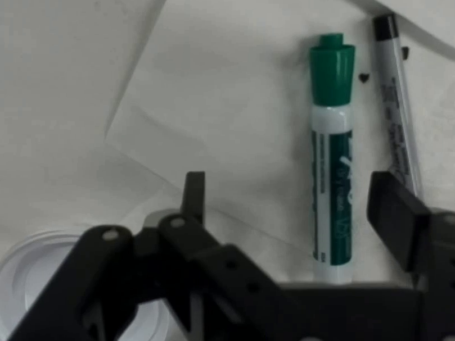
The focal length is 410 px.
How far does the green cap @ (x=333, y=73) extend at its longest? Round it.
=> ~0.03 metres
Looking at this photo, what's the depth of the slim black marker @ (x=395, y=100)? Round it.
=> ~0.18 metres
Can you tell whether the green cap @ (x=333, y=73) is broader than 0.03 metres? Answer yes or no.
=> no
